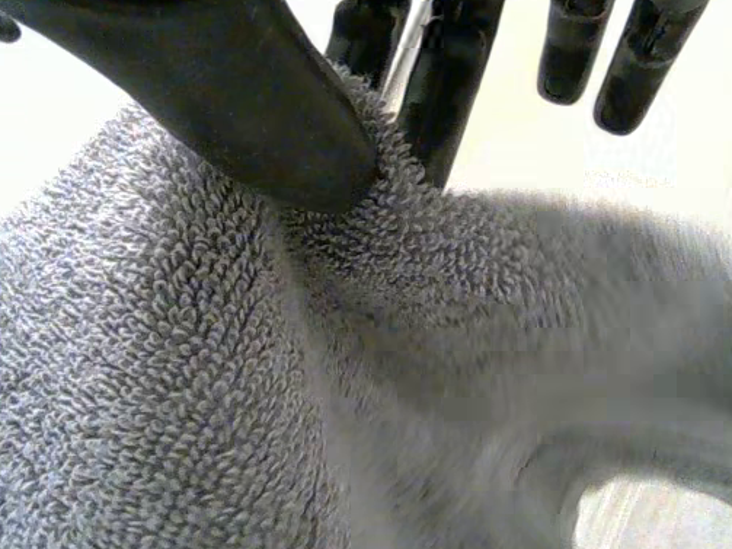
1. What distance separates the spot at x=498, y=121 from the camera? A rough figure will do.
about 714 mm
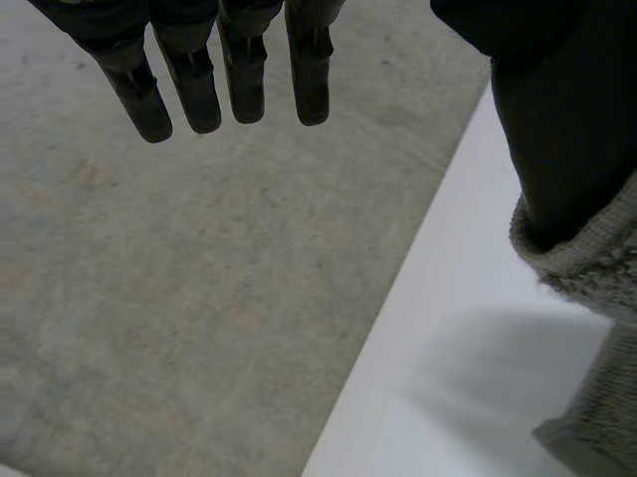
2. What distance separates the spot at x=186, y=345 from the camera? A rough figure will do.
about 476 mm
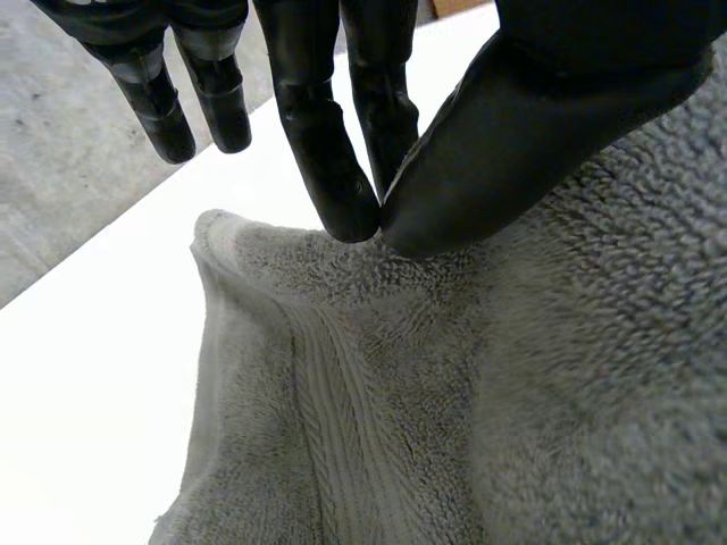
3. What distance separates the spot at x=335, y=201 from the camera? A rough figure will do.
about 115 mm
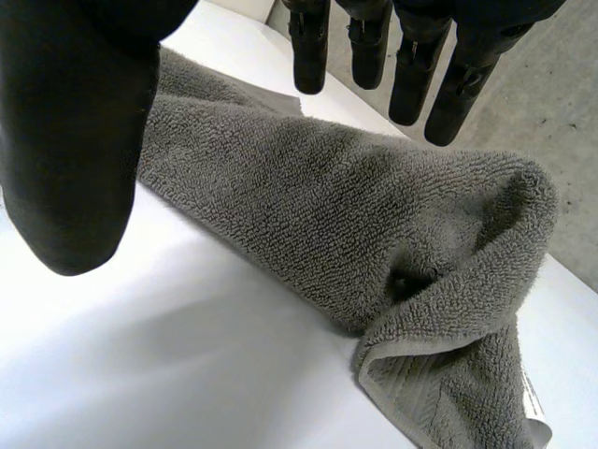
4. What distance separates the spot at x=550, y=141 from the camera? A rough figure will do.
about 578 mm
